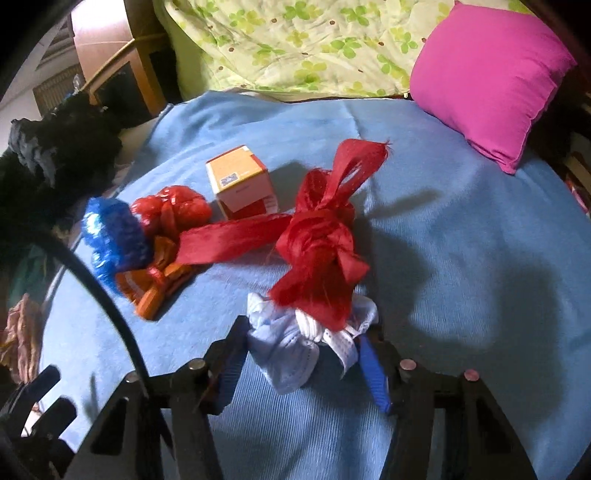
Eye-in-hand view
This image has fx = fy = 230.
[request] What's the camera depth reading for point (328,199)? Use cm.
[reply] roughly 13.4 centimetres
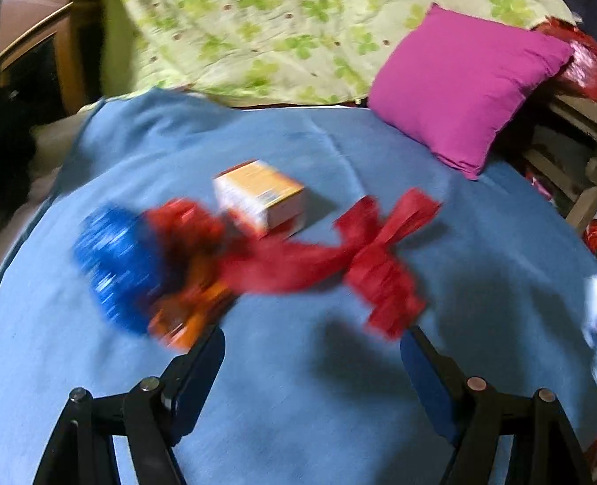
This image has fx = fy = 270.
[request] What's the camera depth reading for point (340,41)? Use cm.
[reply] roughly 69.1 centimetres
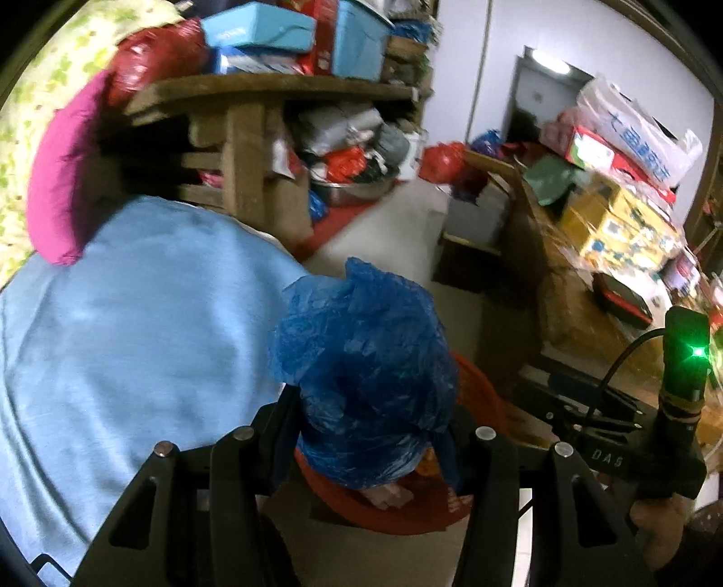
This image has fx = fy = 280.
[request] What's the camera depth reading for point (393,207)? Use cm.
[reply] roughly 141.5 centimetres
